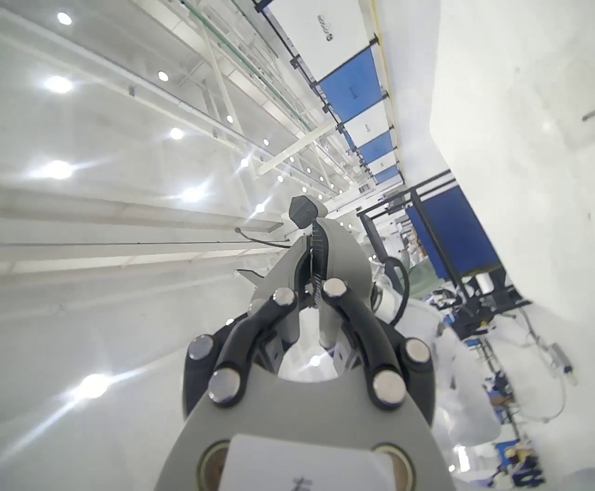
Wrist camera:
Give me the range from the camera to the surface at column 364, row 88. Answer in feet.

13.1 feet

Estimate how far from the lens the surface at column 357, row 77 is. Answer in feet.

12.2 feet

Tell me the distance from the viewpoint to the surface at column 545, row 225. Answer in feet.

1.2 feet

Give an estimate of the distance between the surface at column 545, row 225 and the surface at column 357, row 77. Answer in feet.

14.3 feet

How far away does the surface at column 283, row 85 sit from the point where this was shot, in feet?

18.5 feet

